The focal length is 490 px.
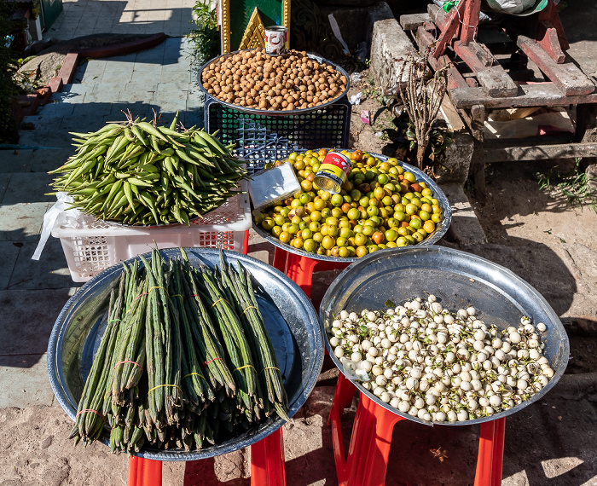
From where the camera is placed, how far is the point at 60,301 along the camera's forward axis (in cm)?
339

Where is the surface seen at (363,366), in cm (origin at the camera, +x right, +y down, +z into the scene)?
(29, 54, 217)

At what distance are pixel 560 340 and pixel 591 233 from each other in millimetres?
2969

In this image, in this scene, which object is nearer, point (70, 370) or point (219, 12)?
point (70, 370)

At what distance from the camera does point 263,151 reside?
4184 mm

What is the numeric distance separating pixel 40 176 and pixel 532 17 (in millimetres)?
5219

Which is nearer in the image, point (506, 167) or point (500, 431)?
point (500, 431)

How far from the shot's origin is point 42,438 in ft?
8.75

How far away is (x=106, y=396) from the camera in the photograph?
175 cm

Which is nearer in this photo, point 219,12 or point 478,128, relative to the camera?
point 478,128

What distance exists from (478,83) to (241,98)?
7.65ft

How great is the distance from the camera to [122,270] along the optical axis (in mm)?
2383

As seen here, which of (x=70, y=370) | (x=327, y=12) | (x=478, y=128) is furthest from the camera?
(x=327, y=12)

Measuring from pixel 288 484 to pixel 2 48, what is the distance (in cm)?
649

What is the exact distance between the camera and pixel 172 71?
8086 millimetres

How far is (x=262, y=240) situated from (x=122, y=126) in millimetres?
1697

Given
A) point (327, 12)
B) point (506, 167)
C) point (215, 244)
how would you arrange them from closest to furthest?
1. point (215, 244)
2. point (506, 167)
3. point (327, 12)

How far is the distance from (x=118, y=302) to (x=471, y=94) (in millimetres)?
3488

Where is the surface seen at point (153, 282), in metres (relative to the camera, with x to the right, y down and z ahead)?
(-0.64, 0.17, 2.16)

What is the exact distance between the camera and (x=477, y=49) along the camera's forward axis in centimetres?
478

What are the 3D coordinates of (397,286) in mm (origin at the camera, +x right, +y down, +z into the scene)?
(521, 228, 2609)

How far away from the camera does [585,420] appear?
292cm

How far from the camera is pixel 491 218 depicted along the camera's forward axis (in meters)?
4.88
